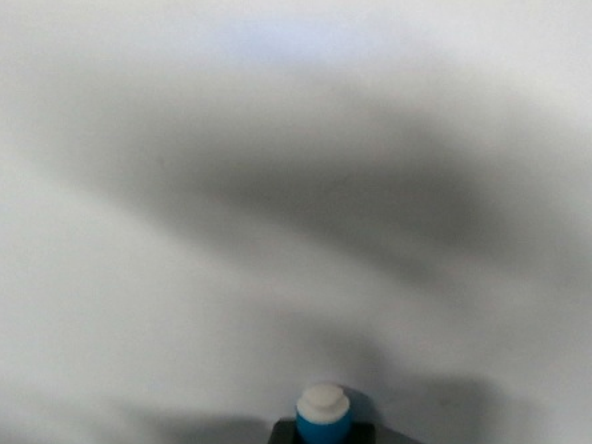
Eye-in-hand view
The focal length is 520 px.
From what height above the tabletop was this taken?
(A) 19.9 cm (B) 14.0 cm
(B)

